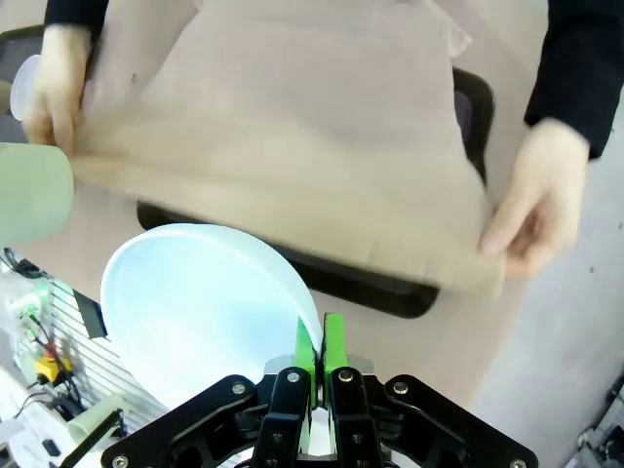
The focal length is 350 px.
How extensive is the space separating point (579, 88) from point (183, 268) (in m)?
0.31

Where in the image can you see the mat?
(293, 128)

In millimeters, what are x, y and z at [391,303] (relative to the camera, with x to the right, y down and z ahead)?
(87, 72, 400)

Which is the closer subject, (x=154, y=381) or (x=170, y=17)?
(x=154, y=381)

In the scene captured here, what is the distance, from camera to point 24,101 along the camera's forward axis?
423 millimetres

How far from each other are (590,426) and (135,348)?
82.49 inches

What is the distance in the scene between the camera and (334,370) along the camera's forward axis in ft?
0.36

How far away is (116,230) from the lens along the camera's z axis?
46.8 centimetres

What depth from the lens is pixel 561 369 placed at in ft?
4.14

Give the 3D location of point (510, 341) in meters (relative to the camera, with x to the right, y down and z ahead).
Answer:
(0.811, 0.420, 1.292)

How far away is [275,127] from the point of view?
14.64 inches

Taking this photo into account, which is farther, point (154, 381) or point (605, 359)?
point (605, 359)

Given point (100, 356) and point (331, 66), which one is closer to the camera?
point (331, 66)

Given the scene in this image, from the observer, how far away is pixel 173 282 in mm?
157

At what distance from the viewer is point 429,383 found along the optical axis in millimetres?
427

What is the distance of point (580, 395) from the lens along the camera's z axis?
1259 mm

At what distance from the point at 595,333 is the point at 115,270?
1.77 meters

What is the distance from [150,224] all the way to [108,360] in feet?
1.52
